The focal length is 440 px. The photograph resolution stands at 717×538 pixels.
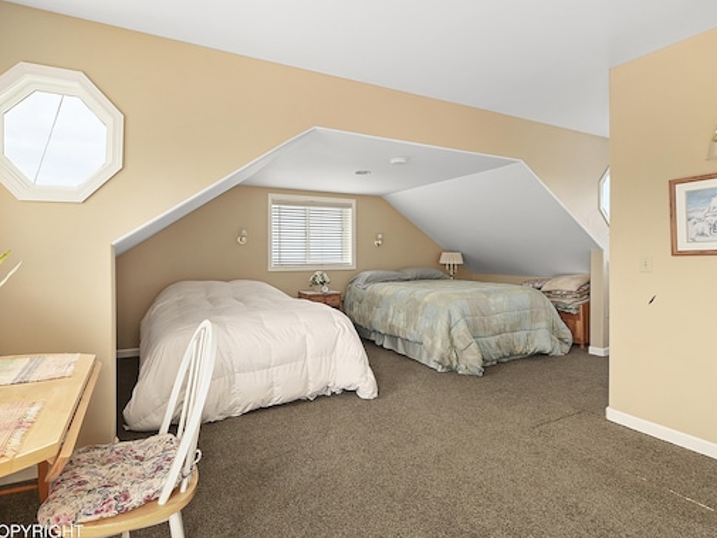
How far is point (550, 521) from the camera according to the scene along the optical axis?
1885 mm

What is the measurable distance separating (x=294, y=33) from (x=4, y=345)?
2.32 m

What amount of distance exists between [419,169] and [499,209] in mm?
1230

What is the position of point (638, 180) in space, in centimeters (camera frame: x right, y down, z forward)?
(186, -59, 280)

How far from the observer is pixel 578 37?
8.18ft

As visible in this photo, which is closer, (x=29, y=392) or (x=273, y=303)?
(x=29, y=392)

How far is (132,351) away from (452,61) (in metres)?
4.34

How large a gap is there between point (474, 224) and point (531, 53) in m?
3.25

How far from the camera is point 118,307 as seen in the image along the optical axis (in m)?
4.92

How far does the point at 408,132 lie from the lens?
3.50 metres

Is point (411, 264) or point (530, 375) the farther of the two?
point (411, 264)

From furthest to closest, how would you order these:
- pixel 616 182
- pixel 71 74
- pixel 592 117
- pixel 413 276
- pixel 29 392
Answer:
pixel 413 276 > pixel 592 117 > pixel 616 182 > pixel 71 74 > pixel 29 392

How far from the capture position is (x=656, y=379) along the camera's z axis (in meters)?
2.72

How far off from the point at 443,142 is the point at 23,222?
2.92 meters

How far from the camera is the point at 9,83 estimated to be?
2.34 m

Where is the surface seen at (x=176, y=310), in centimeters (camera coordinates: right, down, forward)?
(-154, 35, 382)

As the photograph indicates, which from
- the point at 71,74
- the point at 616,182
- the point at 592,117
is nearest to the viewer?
the point at 71,74

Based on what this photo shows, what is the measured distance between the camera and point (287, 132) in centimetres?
307

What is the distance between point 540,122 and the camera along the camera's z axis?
4.12 metres

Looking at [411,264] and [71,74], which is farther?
[411,264]

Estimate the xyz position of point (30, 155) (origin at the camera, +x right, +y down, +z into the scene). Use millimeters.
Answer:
(-1735, -606, 2403)

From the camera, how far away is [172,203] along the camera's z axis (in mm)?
2726

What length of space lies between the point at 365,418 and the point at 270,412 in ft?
2.28
